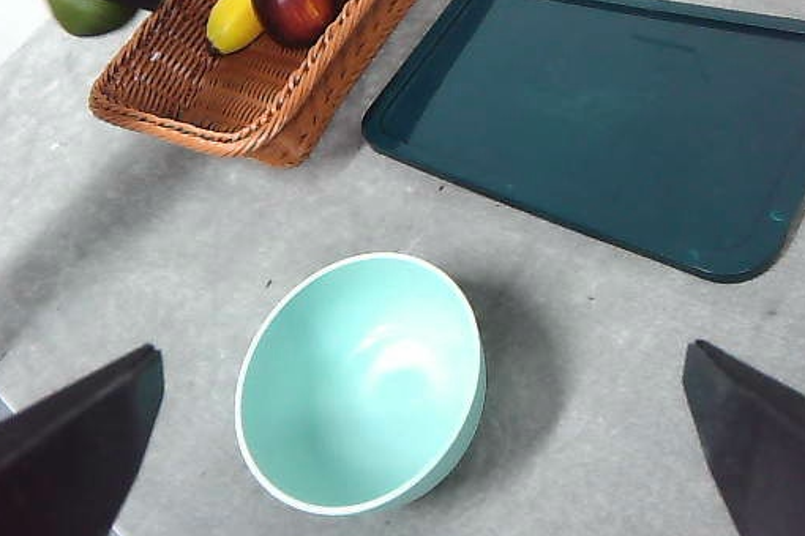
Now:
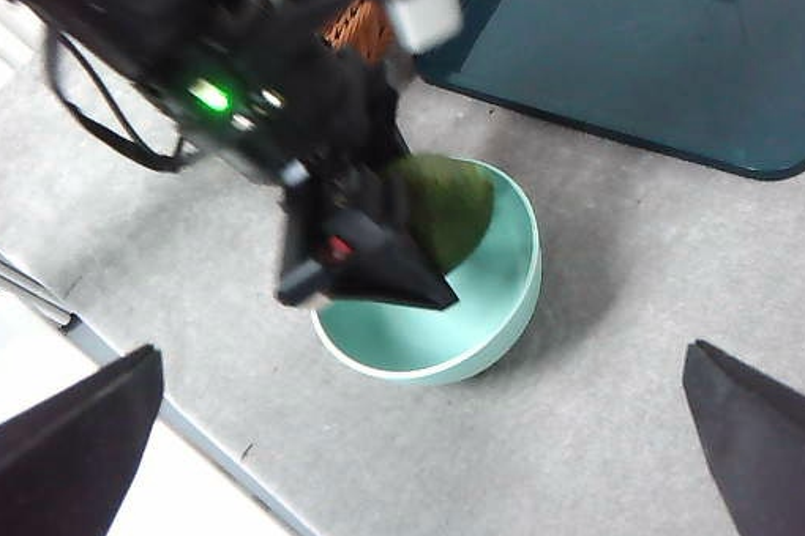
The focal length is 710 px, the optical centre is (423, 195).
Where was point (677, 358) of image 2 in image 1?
[628, 480]
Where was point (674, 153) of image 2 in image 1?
[627, 247]
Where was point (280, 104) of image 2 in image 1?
moved
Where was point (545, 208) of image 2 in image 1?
[494, 301]
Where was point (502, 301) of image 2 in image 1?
[446, 408]
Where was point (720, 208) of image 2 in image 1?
[674, 312]
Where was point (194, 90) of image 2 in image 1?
moved
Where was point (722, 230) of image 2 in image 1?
[676, 337]
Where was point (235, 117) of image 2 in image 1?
moved
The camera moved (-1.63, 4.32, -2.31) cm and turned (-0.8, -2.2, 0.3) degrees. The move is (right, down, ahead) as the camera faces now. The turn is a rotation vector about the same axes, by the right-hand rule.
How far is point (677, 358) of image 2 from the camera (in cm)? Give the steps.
Match in image 1: (628, 480)
Lens distortion: small
Corrected for the turn = (628, 480) rotated by (0.8, 2.2, -0.3) degrees = (658, 471)
Shift in y = 471 - 358 = 113 px
Pixels from centre = 471 - 195 = 276 px
Depth = (focal length × move down - pixels from centre × move ahead) / shift = (710 × 4.32 - 276 × (-2.31)) / 113 = (3067.2 - (-637.56)) / 113 = 3704.76 / 113 = 32.8 cm
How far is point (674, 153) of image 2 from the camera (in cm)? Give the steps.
Match in image 1: (627, 247)
Lens distortion: small
Corrected for the turn = (627, 247) rotated by (0.8, 2.2, -0.3) degrees = (657, 236)
Shift in y = 236 - 153 = 83 px
Pixels from centre = 236 - 195 = 41 px
Depth = (focal length × move down - pixels from centre × move ahead) / shift = (710 × 4.32 - 41 × (-2.31)) / 83 = (3067.2 - (-94.71)) / 83 = 3161.91 / 83 = 38.1 cm
